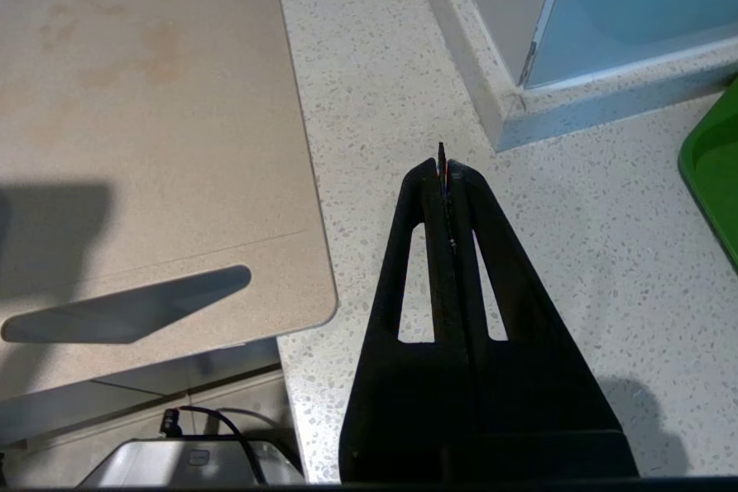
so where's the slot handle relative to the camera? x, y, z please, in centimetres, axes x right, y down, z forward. [-16.0, 6.8, 31.5]
